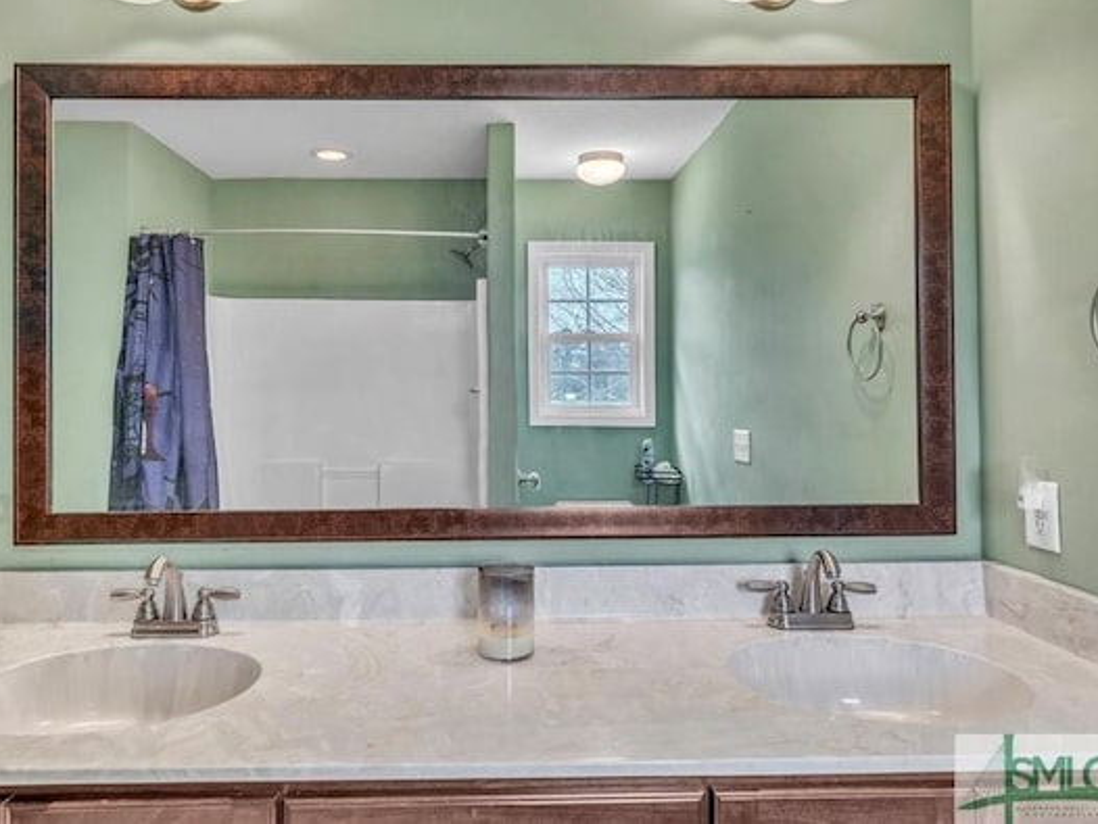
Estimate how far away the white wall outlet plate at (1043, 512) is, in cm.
139.6
